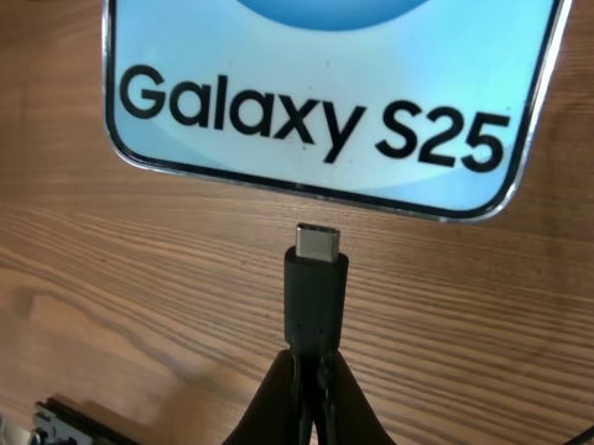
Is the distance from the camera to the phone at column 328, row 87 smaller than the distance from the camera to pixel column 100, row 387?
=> Yes
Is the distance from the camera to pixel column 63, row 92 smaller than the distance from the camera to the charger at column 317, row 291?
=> No
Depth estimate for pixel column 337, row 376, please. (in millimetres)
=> Around 76 millimetres
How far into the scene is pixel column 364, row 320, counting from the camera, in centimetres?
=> Around 31.8 centimetres
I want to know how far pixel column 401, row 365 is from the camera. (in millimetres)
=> Around 302 millimetres
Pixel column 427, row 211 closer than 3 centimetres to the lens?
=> No
